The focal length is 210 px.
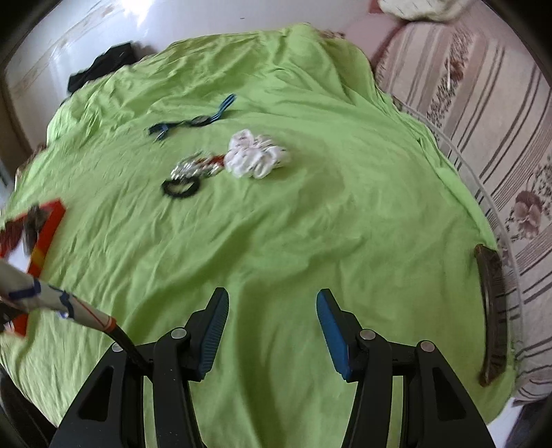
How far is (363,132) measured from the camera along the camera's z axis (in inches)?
11.87

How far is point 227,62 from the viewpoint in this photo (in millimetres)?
379

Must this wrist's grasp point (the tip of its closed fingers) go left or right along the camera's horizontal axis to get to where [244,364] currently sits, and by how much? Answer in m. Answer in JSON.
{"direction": "left", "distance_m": 0.021}

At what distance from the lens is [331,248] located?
0.200 metres

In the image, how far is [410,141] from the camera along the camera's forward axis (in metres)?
0.295

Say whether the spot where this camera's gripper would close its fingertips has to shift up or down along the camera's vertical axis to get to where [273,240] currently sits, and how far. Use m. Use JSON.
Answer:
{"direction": "up", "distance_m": 0.034}

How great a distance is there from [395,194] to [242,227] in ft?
0.623

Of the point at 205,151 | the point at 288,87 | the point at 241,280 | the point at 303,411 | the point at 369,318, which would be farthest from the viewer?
the point at 288,87

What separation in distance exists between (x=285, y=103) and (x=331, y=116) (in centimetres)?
9.4

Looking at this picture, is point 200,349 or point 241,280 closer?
point 200,349

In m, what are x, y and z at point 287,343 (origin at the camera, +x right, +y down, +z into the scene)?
(0.011, 0.080, 0.145)

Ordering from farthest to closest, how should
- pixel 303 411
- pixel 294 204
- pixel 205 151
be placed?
pixel 205 151
pixel 294 204
pixel 303 411

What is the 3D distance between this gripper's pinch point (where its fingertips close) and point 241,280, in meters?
0.060

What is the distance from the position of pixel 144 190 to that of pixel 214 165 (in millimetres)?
113

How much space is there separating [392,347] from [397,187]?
23.1 cm

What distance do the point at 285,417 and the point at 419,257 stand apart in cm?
19.5

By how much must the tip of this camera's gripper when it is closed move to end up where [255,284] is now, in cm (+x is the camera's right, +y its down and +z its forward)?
(-1.6, 0.3, 4.6)

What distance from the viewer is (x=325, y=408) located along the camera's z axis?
4.49 inches

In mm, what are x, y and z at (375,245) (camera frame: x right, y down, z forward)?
(105, 8, 198)

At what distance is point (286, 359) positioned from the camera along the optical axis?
0.139m

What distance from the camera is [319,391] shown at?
0.122 meters

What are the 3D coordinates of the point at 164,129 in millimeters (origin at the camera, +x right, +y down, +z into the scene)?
(-224, -225, 357)

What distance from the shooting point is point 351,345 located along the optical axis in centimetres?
7.0

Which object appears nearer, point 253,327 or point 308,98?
point 253,327

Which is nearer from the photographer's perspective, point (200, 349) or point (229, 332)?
point (200, 349)

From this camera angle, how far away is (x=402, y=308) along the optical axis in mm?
152

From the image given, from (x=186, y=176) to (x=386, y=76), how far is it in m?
0.519
